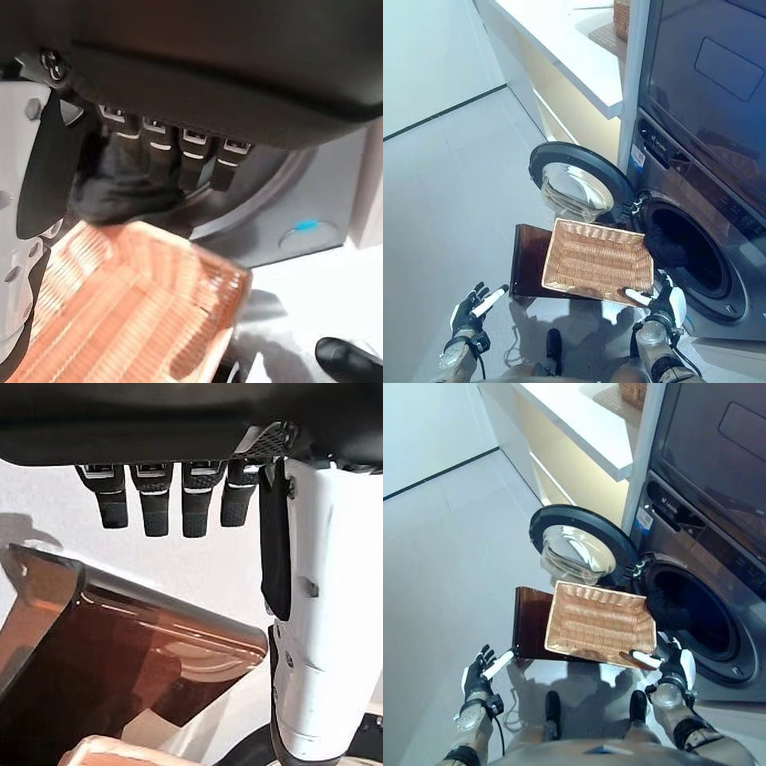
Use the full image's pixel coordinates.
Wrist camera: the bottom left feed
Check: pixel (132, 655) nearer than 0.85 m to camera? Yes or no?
yes
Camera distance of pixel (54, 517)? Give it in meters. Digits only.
0.622
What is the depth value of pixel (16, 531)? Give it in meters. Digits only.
0.580
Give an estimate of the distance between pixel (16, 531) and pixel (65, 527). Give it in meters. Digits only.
0.086
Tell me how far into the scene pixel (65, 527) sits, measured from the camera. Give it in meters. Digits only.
0.636
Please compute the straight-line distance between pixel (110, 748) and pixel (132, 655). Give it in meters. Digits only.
0.125
